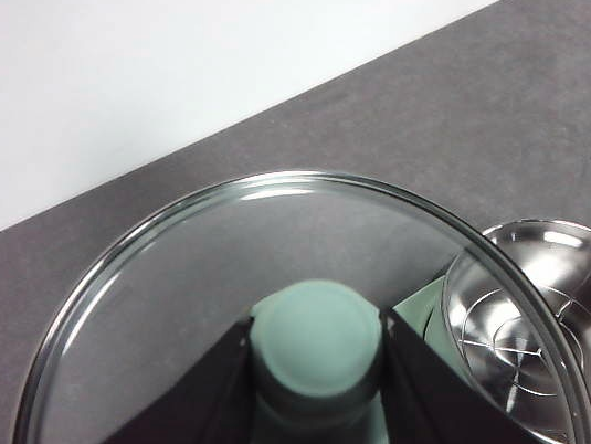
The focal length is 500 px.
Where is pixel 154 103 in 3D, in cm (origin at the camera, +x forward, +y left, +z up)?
(53.5, 14.9, 12.6)

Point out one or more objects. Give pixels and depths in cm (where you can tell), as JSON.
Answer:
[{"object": "steamer", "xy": [558, 341], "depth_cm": 14.8}, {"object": "glass lid", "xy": [178, 308]}]

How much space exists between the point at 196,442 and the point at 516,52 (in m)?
0.727

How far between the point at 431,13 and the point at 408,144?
0.732ft

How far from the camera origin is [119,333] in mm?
165

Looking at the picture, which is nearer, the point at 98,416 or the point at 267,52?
the point at 98,416

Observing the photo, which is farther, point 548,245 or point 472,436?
point 548,245

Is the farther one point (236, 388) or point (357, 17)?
point (357, 17)

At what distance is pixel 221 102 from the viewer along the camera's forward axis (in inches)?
22.99

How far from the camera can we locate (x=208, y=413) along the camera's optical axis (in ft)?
0.270

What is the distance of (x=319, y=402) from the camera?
0.325 feet

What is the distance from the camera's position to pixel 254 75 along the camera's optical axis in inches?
22.88

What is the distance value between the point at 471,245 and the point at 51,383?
0.136 meters

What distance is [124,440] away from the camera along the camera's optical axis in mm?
75

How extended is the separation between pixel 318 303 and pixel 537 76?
65.5 centimetres

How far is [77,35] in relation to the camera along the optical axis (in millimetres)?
443

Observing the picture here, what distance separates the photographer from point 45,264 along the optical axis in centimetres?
52.1

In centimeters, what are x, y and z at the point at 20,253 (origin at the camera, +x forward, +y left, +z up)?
(52.9, 28.0, -3.2)
